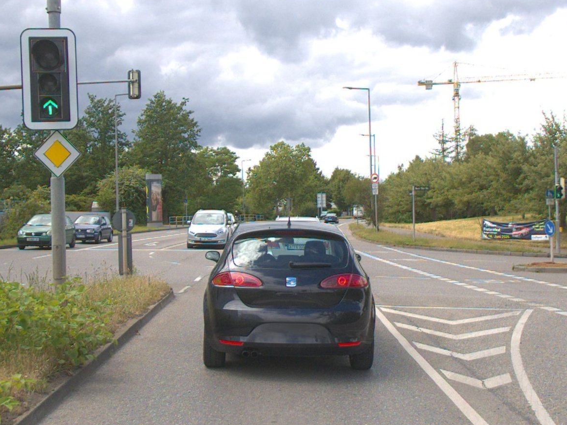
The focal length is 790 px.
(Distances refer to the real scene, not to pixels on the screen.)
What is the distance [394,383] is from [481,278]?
1295 centimetres

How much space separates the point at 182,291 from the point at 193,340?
20.4 feet

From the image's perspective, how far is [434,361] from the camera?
850 centimetres

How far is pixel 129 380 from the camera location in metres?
7.29

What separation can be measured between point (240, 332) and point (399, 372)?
1.83m

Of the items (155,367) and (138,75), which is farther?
(138,75)

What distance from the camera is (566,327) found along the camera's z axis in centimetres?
1115

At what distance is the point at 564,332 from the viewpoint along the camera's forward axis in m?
10.6

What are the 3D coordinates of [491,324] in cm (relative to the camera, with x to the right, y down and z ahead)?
(300, 154, 1140)

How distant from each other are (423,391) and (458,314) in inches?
228

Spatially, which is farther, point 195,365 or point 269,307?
point 195,365

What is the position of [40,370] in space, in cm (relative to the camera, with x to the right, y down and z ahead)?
(-198, 123, 637)

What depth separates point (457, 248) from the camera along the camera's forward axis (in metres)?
36.1

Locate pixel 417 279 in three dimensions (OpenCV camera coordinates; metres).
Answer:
(3.31, 1.58, 19.48)

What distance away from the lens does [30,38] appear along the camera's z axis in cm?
933

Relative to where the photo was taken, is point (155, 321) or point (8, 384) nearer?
point (8, 384)

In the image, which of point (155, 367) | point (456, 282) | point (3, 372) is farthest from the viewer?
point (456, 282)

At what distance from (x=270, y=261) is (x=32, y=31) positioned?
13.4 ft

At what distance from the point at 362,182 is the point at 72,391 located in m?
44.8

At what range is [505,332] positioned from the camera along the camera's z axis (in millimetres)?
10675

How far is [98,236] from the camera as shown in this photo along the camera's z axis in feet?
130

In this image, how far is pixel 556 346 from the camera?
31.2 feet

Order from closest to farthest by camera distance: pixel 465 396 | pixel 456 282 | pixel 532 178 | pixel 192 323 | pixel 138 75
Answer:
pixel 465 396 < pixel 192 323 < pixel 456 282 < pixel 138 75 < pixel 532 178
